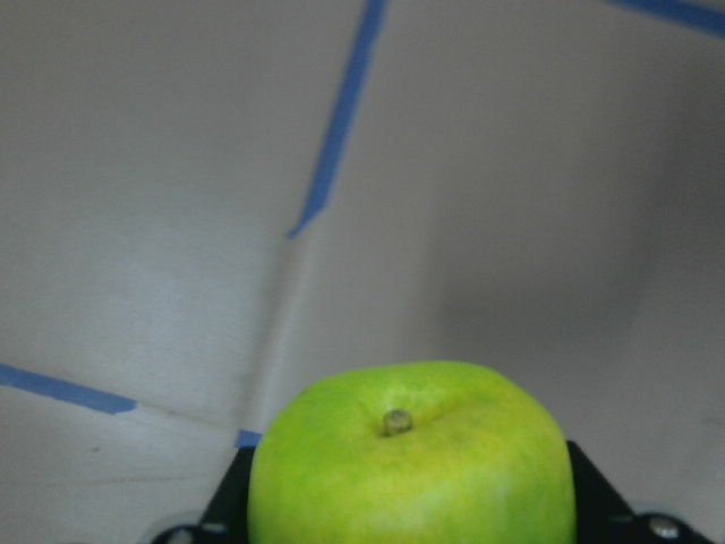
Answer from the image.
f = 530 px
<question>From the point at (x=270, y=141), how far is the point at (x=608, y=363)? Answer in cm. Just the number.</question>
<answer>18.6</answer>
<question>What distance separates the point at (x=608, y=363) from the camera? Answer in cm. Just the number.</question>
<answer>24.3</answer>
<question>How far does the point at (x=270, y=141) lie from the point of view of this shot? Answer in cm. Just the number.</question>
<answer>23.7</answer>
<question>Say the depth of the point at (x=557, y=31). Answer in cm. Just the number.</question>
<answer>22.7</answer>
<question>How much is the distance from the point at (x=150, y=518) to the point at (x=557, y=31)? Answer in cm. Just the number.</question>
<answer>29.5</answer>
